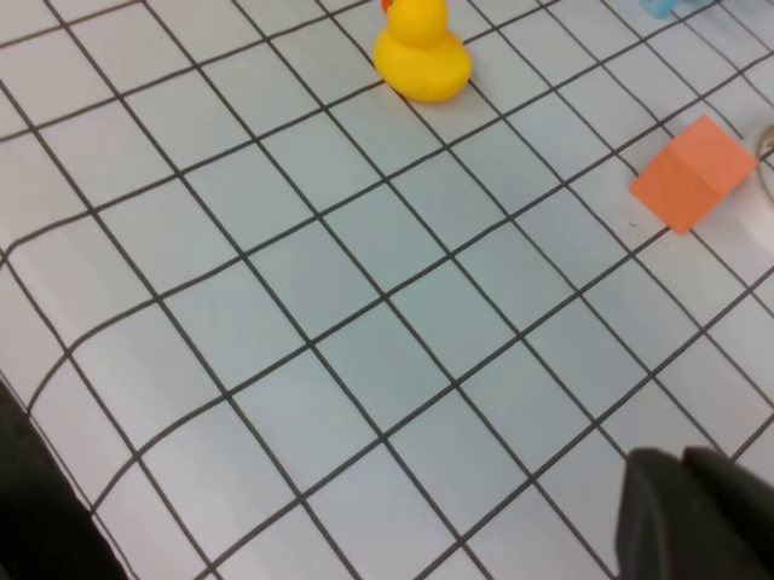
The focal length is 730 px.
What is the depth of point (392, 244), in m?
0.329
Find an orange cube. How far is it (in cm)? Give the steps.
Location: (705, 170)
Endpoints: (666, 147), (719, 200)
Size in the image = √((719 − 666)² + (200 − 147)²) = 75 px
Physical size ≈ 3.5 cm
Depth = focal length × physical size ÷ size in the image = 730 × 3.5 ÷ 75 = 34.1 cm
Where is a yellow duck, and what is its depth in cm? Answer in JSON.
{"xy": [420, 50], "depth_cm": 35.5}
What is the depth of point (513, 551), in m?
0.280
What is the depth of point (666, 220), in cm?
37.4
